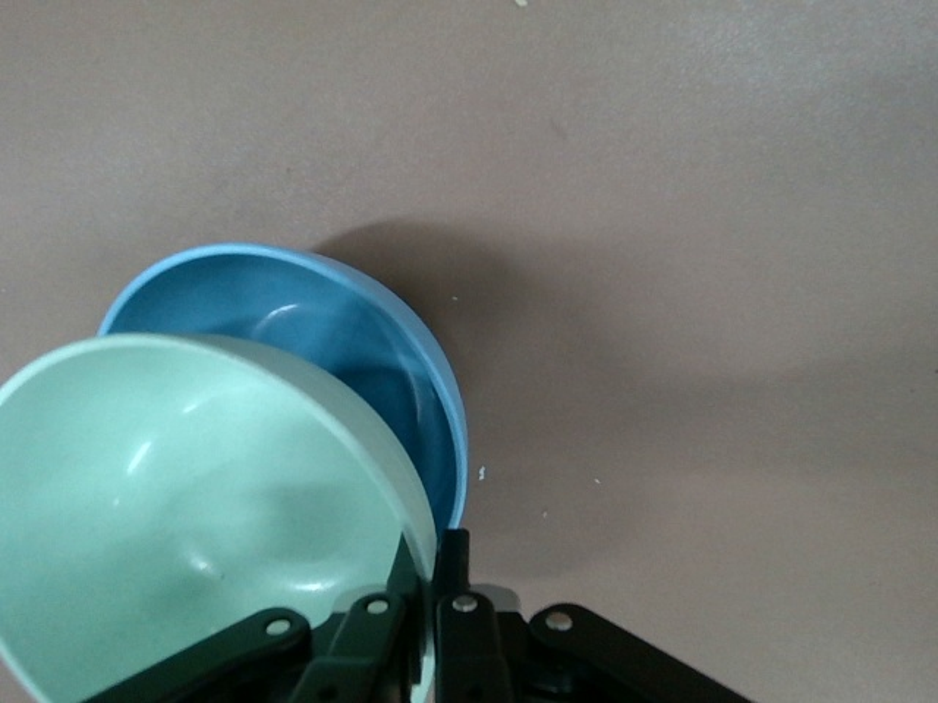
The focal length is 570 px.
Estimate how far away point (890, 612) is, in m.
0.209
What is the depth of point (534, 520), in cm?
22.9
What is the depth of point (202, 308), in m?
0.186
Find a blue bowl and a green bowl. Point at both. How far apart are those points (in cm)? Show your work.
Blue bowl: pixel (331, 337), depth ≈ 19.7 cm
Green bowl: pixel (191, 500), depth ≈ 17.7 cm
Offset across the image ≈ 6.5 cm
Depth offset = 19.7 - 17.7 = 2.0 cm
Distance = √(offset across the image² + depth offset²) = √(6.5² + 2.0²) = 6.8 cm
